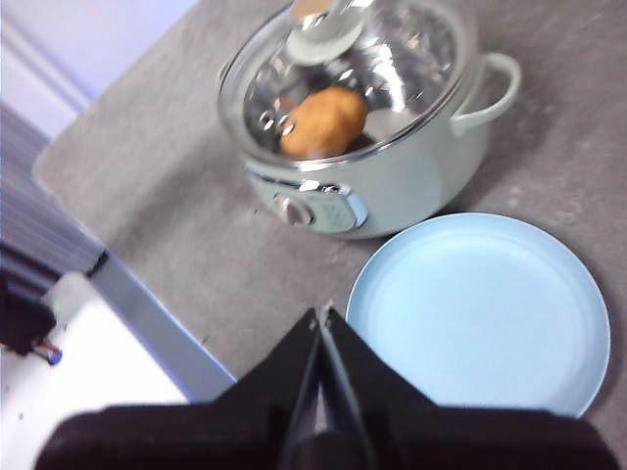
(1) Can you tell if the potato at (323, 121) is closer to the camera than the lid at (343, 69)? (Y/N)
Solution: Y.
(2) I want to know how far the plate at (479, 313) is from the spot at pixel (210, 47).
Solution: 0.627 m.
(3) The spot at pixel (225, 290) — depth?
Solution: 0.488 m.
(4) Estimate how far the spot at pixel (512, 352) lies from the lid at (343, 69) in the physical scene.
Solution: 0.329 m.
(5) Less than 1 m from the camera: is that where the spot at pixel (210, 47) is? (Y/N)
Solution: Y.
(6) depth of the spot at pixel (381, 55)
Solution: 0.469 m.
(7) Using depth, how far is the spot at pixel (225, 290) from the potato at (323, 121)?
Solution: 0.212 m.
